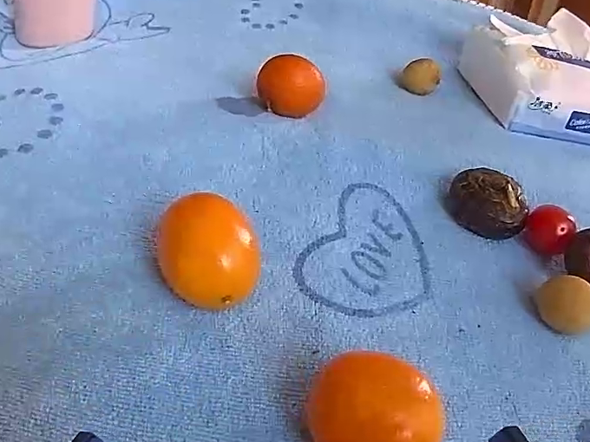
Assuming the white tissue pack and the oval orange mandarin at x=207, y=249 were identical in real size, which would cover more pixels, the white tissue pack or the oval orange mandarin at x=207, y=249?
the oval orange mandarin

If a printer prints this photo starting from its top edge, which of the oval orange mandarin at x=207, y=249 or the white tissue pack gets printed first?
the white tissue pack

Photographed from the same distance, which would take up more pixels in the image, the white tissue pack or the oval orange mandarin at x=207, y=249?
the white tissue pack

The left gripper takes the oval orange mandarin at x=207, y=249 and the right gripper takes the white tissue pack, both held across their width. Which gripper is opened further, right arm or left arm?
right arm

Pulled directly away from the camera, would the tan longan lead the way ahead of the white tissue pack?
no

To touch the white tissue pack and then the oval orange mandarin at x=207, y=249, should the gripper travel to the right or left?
left

